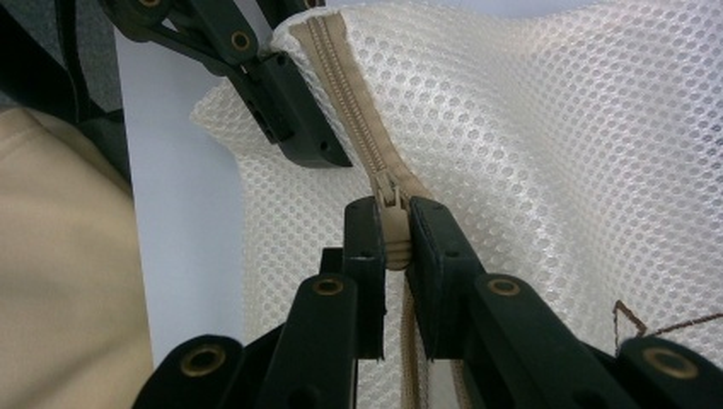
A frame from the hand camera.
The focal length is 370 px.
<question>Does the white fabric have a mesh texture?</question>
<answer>Yes, it does.</answer>
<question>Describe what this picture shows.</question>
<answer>A black gripper holds the pull tab of a beige zipper on a white mesh item, while another black gripper part sits near the zipper's upper end.</answer>
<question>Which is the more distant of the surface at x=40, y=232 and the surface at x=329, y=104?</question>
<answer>The more distant is the surface at x=40, y=232.</answer>
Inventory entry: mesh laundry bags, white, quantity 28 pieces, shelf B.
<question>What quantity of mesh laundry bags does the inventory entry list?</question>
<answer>The entry lists 28 pieces.</answer>
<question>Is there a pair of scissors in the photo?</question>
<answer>No, there are no scissors in view.</answer>
